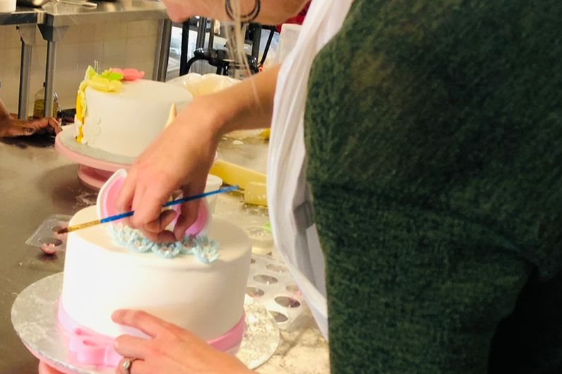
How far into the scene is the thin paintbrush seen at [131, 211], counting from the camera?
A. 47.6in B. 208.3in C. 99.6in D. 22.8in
A

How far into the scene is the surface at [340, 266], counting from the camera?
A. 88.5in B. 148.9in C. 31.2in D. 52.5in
C

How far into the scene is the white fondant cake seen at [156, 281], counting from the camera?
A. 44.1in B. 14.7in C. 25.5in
A

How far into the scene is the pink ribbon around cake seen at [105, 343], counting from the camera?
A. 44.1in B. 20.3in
A

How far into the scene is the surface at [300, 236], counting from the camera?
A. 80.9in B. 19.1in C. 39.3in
C

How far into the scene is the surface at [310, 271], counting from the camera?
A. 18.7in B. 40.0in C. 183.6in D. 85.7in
B

